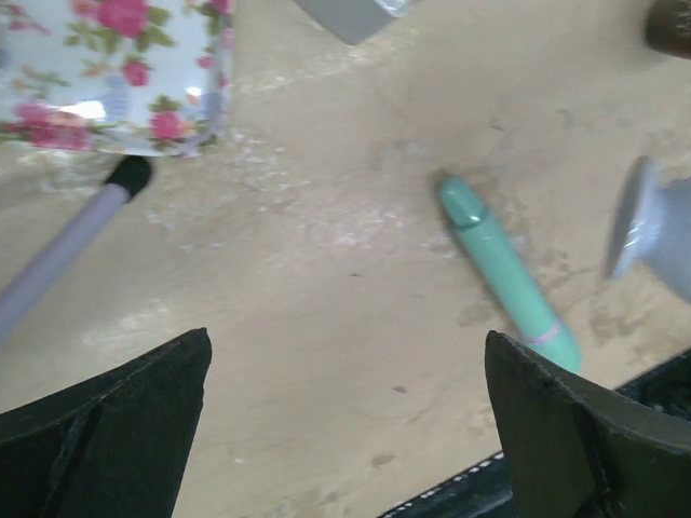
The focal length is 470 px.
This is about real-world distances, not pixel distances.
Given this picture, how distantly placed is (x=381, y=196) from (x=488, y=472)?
1.127ft

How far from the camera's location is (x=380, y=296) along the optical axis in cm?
37.1

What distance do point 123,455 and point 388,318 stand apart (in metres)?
0.297

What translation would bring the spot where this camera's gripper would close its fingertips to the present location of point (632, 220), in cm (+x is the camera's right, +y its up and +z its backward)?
(13.1, 4.3, -5.7)

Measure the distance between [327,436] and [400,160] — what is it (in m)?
0.241

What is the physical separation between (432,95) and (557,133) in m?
0.126

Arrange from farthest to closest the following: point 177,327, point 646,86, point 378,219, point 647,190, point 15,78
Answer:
point 646,86 → point 378,219 → point 177,327 → point 15,78 → point 647,190

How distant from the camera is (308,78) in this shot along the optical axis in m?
0.297

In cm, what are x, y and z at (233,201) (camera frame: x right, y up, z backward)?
(-7.3, 3.8, -30.8)

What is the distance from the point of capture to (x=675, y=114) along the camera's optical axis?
0.415 m

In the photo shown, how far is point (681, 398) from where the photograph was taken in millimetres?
547

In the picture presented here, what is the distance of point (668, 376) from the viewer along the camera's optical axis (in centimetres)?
55.0

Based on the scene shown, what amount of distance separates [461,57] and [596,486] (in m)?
0.315

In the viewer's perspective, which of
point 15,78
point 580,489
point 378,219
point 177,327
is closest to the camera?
point 580,489

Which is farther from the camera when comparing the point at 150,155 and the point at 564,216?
the point at 564,216

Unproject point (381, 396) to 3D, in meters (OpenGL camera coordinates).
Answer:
(0.032, -0.121, -0.407)

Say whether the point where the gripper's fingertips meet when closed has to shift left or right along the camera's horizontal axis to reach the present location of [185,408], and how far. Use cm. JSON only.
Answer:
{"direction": "left", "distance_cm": 4.4}

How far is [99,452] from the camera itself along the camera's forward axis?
8.8 centimetres

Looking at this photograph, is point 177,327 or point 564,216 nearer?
point 177,327

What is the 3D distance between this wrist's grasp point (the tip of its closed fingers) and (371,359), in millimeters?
249

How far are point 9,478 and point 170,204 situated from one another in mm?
246

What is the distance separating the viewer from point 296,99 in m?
0.299

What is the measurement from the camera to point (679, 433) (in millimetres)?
68

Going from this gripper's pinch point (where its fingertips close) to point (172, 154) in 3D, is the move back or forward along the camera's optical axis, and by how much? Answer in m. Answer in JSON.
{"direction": "forward", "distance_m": 0.121}

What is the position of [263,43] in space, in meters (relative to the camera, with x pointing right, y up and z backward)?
(-0.049, 0.130, -0.282)

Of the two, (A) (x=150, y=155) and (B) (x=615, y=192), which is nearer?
(A) (x=150, y=155)

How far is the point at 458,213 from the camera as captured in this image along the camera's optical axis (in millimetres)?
344
